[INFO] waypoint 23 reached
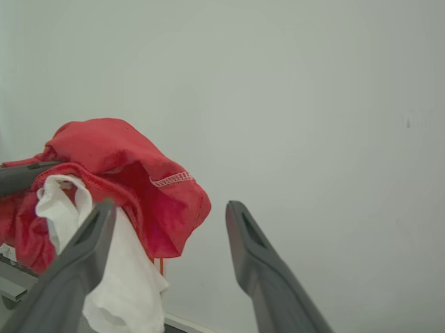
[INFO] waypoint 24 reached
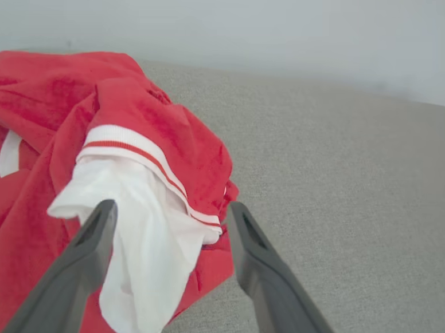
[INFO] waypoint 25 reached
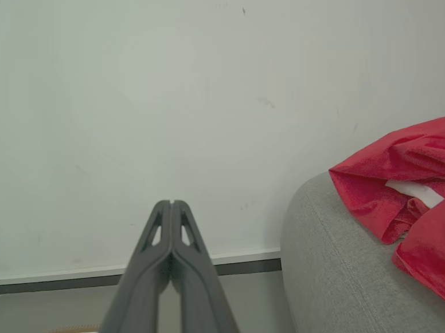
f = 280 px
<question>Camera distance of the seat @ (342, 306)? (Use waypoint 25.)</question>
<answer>roughly 290 mm</answer>
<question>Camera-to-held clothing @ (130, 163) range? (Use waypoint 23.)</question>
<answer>roughly 185 mm</answer>
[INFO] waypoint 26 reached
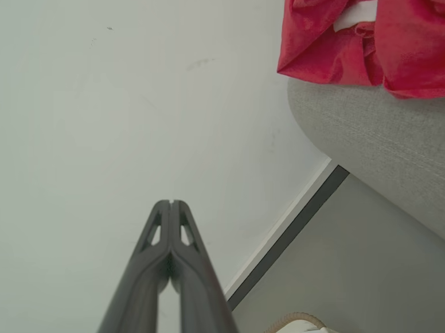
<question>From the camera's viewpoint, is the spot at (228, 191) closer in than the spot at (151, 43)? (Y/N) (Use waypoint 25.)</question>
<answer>N</answer>
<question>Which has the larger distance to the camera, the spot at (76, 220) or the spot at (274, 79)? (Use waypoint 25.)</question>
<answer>the spot at (76, 220)</answer>
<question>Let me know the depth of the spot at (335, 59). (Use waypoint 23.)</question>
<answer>roughly 487 mm</answer>
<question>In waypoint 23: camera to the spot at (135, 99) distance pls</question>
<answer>roughly 610 mm</answer>
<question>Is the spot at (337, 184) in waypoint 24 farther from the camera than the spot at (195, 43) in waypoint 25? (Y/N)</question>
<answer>N</answer>
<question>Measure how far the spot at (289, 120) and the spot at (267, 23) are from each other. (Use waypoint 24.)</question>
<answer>roughly 209 mm</answer>
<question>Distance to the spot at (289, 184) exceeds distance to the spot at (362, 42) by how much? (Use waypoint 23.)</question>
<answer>roughly 71 mm</answer>
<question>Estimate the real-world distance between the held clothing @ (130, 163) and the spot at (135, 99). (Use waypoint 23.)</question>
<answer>roughly 468 mm</answer>
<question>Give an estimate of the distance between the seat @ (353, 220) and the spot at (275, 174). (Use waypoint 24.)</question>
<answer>roughly 93 mm</answer>
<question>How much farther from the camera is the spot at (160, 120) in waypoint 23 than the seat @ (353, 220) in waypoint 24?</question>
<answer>297 mm</answer>
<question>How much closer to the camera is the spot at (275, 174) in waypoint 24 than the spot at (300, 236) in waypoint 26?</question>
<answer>445 mm</answer>
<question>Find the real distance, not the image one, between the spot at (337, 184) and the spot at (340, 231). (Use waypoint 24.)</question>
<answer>roughly 59 mm</answer>
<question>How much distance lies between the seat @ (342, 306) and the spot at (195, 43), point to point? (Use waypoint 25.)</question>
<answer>roughly 460 mm</answer>
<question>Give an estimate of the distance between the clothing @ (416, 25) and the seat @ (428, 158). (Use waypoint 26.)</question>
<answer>roughly 91 mm</answer>
